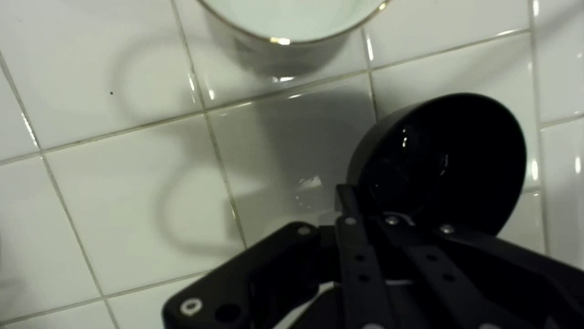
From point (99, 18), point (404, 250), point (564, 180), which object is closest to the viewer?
point (404, 250)

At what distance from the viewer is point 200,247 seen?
25.0 centimetres

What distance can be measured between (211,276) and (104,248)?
195 mm

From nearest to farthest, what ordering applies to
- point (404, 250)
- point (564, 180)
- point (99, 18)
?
point (404, 250), point (99, 18), point (564, 180)

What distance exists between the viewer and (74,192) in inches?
9.49

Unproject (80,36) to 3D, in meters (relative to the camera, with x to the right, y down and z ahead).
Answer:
(-0.143, -0.087, 0.223)

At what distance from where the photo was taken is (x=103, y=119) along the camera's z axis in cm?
23.1

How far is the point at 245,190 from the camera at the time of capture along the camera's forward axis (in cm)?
24.3

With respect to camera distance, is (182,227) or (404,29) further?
(182,227)

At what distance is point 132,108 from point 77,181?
0.067 metres

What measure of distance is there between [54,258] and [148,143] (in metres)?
0.116

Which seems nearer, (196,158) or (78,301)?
(196,158)

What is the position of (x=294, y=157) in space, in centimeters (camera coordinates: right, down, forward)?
(0.0, -0.7, 24.0)

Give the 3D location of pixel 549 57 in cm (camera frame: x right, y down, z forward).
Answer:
(17.5, -7.5, 22.9)

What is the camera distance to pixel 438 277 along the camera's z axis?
0.293 ft

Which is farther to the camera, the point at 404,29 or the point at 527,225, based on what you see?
the point at 527,225

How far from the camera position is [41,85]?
0.747ft

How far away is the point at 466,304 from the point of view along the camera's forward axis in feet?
0.253

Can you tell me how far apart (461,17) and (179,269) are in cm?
26.9

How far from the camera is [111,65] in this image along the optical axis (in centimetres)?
22.6

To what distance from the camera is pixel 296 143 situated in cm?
23.8

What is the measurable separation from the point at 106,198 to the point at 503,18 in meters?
0.303

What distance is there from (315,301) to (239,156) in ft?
0.524
